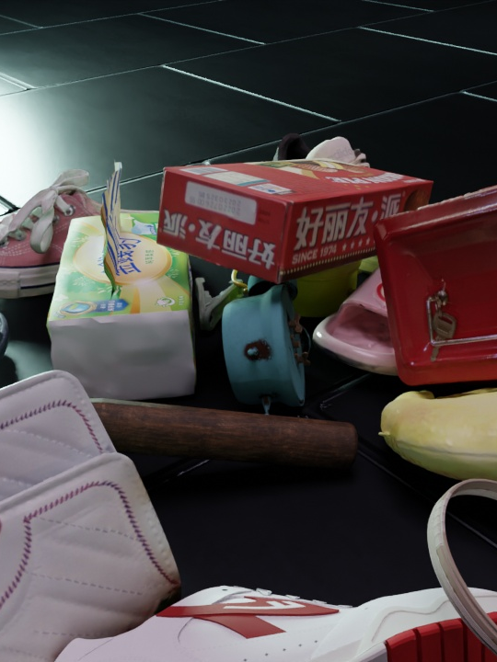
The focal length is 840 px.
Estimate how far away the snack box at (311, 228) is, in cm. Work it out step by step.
Opposite edges: (160, 211), (428, 200)
Physical size ≈ 21.4 cm
Apparent size = √((428 - 160)² + (211 - 200)²) = 268 px
Depth = focal length × physical size / apparent size = 840 × 21.4 / 268 = 67.1 cm
